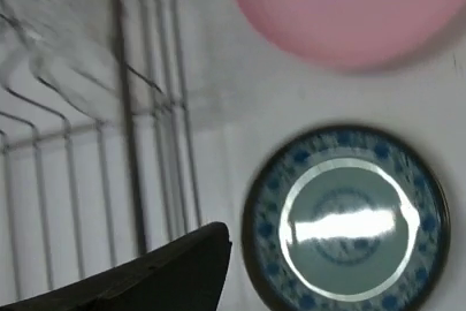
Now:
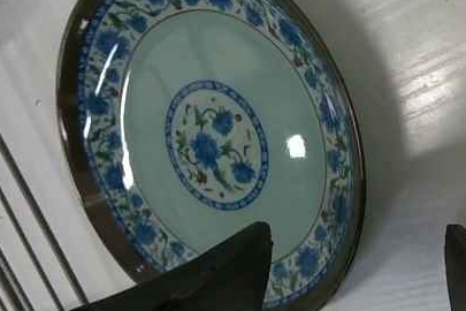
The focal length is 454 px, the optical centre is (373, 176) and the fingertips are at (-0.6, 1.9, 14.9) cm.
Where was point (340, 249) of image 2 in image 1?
[417, 294]
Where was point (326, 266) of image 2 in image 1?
[404, 305]
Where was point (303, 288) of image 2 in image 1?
out of view
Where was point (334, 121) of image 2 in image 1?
[430, 227]
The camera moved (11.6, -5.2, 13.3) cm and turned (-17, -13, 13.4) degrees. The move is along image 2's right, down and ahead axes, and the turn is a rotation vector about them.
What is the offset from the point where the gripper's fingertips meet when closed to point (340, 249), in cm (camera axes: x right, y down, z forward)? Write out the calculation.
Same point in image 1: (417, 294)
Lens distortion: small
Without the rotation = (417, 294) rotated by (17, 13, -13.4) degrees = (534, 134)
Shift in x = 534 - 340 = 194 px
Pixels from centre = 534 - 373 = 161 px
Depth = (focal length * move right - pixels from centre * move ahead) / shift = (454 * 11.6 - 161 * 13.3) / 194 = (5266.4 - 2141.3) / 194 = 3125.1 / 194 = 16.1 cm
Right of the camera = (x - centre x) * depth / focal length = (340 - 373) * 16.1 / 454 = -1.2 cm
Down from the camera = (y - centre y) * depth / focal length = (249 - 176) * 16.1 / 454 = 2.6 cm
From the fingertips = (right, down, depth) - fingertips = (-1.2, 2.6, 16.1) - (-0.6, 1.9, 14.9) = (-0.6, 0.7, 1.2) cm
Between the fingers? maybe
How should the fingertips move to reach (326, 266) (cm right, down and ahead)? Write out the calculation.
Same point in image 1: (404, 305)
Lens distortion: small
Without the rotation = (404, 305) rotated by (17, 13, -13.4) degrees = (522, 147)
Shift in x = 522 - 326 = 196 px
Pixels from centre = 522 - 373 = 149 px
Depth = (focal length * move right - pixels from centre * move ahead) / shift = (454 * 11.6 - 149 * 13.3) / 196 = (5266.4 - 1981.7) / 196 = 3284.7 / 196 = 16.8 cm
Right of the camera = (x - centre x) * depth / focal length = (326 - 373) * 16.8 / 454 = -1.7 cm
Down from the camera = (y - centre y) * depth / focal length = (266 - 176) * 16.8 / 454 = 3.3 cm
From the fingertips = (right, down, depth) - fingertips = (-1.7, 3.3, 16.8) - (-0.6, 1.9, 14.9) = (-1.1, 1.4, 1.9) cm
Between the fingers? no
